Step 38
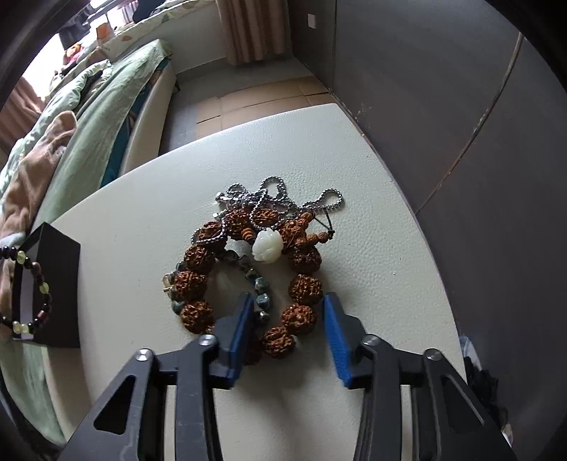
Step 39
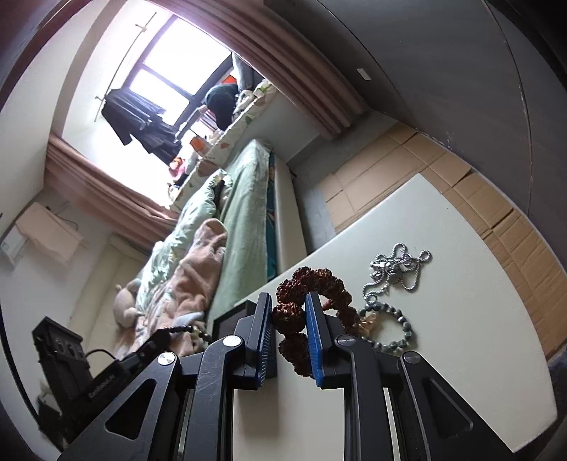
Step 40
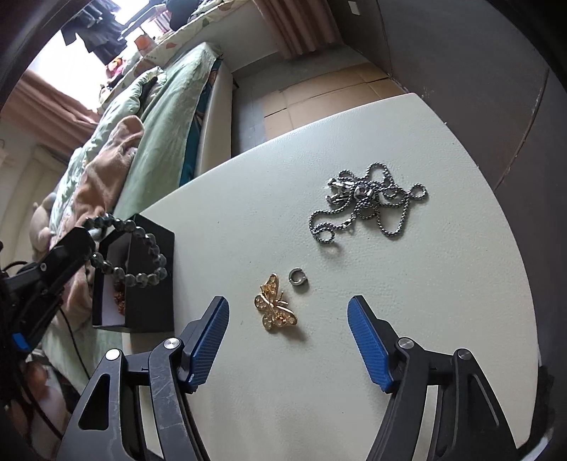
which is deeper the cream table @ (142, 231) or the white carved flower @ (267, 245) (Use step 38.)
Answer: cream table
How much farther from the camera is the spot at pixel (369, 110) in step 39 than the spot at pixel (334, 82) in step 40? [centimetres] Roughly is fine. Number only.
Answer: 50
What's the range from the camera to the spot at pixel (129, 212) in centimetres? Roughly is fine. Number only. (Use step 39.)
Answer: 178
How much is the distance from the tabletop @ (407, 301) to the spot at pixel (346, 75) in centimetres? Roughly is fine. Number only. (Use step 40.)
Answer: 121
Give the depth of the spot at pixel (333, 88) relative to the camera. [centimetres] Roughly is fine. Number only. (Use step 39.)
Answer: 122
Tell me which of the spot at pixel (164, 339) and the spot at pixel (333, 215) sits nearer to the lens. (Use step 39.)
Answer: spot at pixel (164, 339)
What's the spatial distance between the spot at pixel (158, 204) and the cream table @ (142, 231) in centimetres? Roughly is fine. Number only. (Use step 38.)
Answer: 3
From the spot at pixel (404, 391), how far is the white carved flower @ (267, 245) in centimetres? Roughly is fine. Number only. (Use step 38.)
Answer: 13
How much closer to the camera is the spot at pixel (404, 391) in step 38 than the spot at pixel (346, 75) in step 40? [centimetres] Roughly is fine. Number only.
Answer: 76
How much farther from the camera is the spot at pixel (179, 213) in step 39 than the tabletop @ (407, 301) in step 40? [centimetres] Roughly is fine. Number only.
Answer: 186
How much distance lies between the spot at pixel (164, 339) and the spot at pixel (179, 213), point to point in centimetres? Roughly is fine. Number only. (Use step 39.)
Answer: 207
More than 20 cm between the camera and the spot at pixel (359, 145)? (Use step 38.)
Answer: No.
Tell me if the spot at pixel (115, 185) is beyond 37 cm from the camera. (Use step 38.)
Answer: No.
